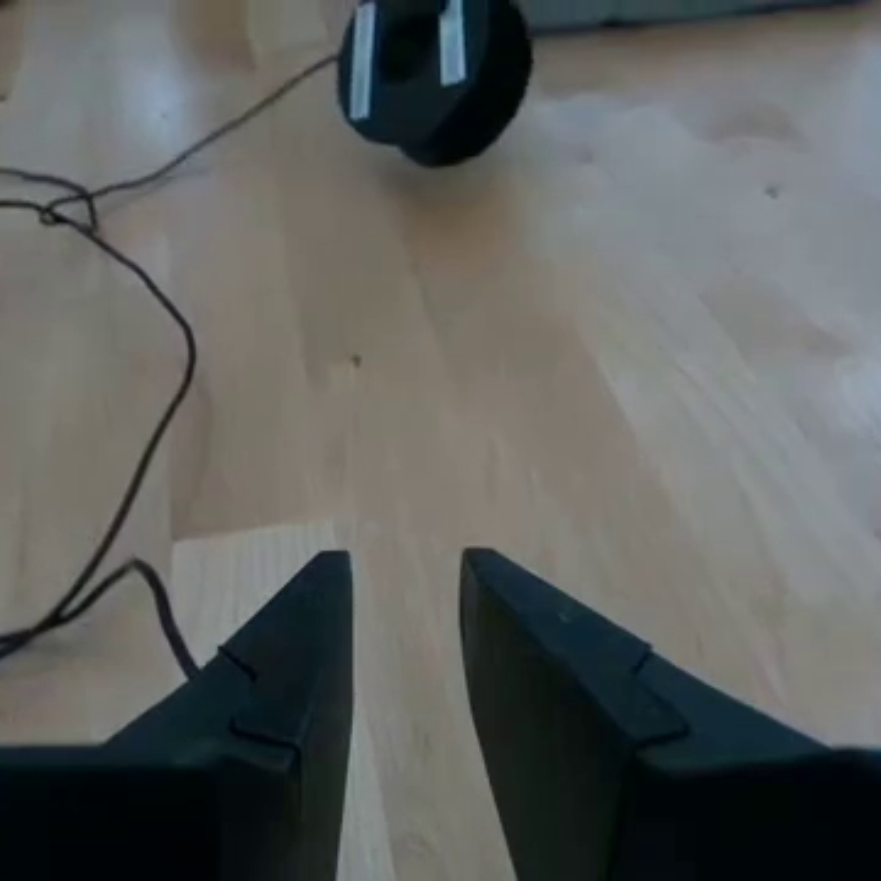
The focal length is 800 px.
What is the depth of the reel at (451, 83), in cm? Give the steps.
Physical span ≈ 7.5 cm
Endpoints: (338, 83), (527, 83)
Span in pixels = 527 − 338 = 189 px
Distance = focal length × physical span ÷ span in pixels = 800 × 7.5 ÷ 189 = 31.7 cm
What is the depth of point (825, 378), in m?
0.230
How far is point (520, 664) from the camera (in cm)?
7.8
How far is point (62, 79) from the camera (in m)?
0.423
